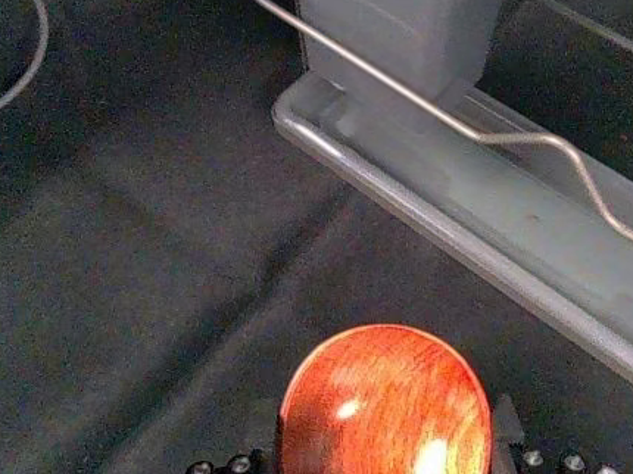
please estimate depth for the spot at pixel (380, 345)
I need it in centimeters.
16.2 cm
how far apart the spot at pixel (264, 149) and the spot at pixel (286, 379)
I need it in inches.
4.0 in
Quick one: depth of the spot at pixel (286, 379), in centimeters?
22.8 cm
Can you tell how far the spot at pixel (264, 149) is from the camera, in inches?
10.3 in
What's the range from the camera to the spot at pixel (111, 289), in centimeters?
24.6 cm
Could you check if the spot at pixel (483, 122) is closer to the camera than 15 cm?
no
